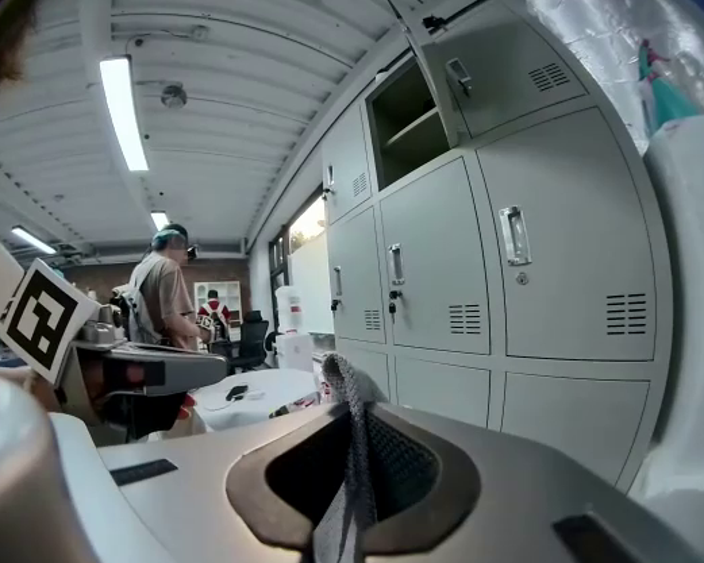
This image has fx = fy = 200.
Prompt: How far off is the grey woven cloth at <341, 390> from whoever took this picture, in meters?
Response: 0.106 meters

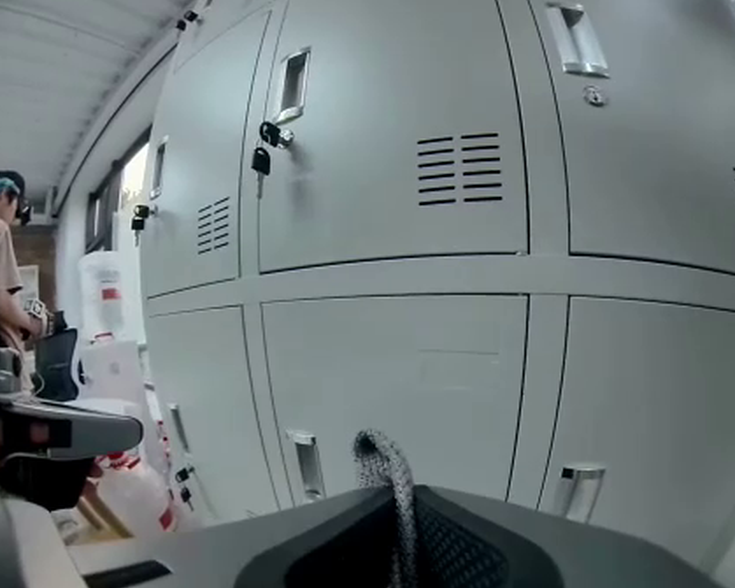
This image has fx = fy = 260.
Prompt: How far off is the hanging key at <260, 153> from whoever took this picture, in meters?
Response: 0.251 meters

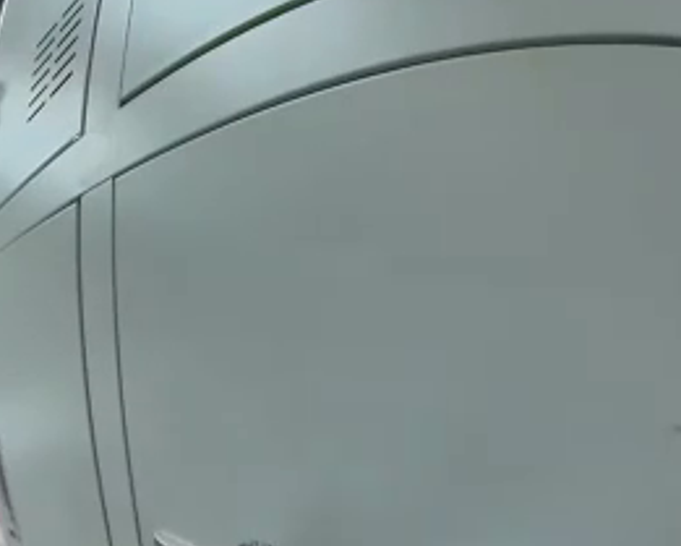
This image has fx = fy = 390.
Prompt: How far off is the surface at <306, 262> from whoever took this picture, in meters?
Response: 0.104 meters

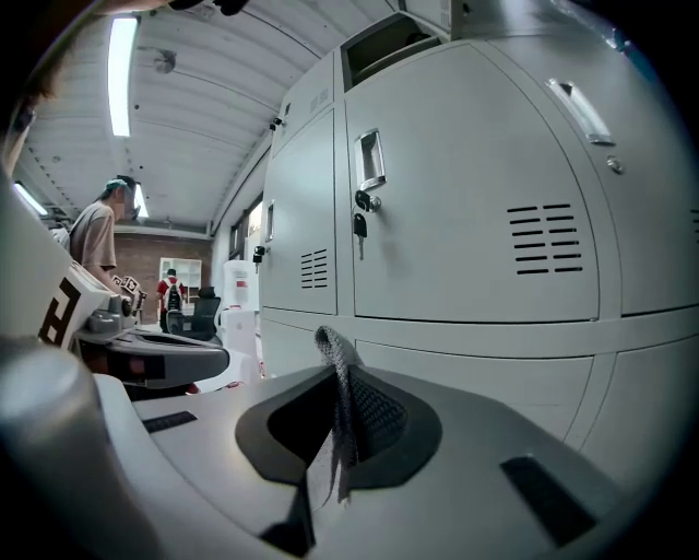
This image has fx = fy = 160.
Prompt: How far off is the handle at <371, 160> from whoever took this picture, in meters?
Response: 0.202 meters

